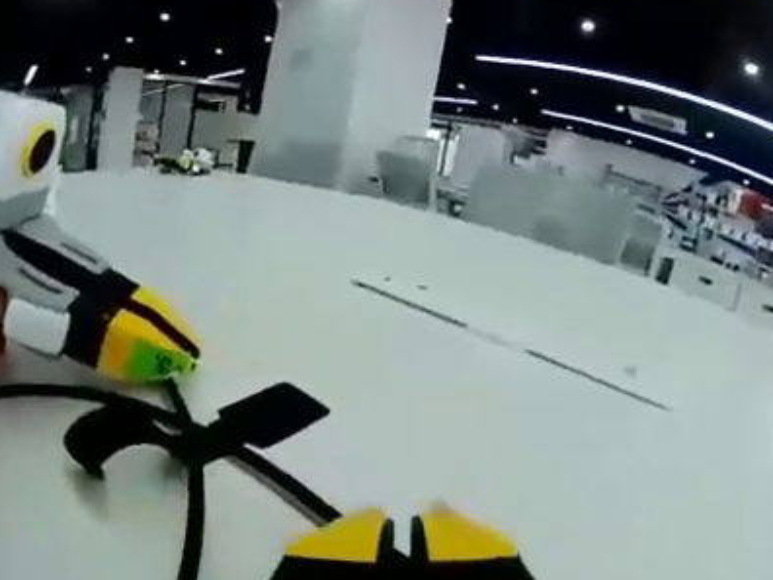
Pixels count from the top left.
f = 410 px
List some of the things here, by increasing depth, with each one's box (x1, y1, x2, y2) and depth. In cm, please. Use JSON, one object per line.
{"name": "gray office chair", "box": [533, 178, 638, 264], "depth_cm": 88.3}
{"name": "gray office chair", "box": [463, 164, 558, 238], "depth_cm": 101.5}
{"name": "gray office chair", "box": [619, 211, 666, 275], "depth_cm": 178.4}
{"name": "gray office chair", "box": [377, 150, 433, 207], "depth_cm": 251.8}
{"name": "gray office chair", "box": [250, 141, 342, 189], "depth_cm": 290.2}

